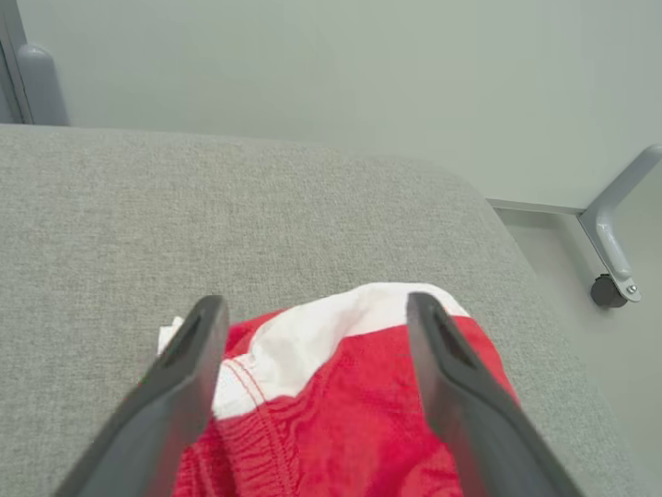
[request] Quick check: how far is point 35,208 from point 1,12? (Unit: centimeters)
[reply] About 41.7 cm.
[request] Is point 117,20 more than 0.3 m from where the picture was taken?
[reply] Yes.
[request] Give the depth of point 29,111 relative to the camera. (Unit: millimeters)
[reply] About 586 mm.
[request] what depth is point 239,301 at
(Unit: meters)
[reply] About 0.232 m.
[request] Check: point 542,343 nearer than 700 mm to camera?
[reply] Yes.
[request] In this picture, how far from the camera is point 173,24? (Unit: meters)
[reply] About 0.543 m.
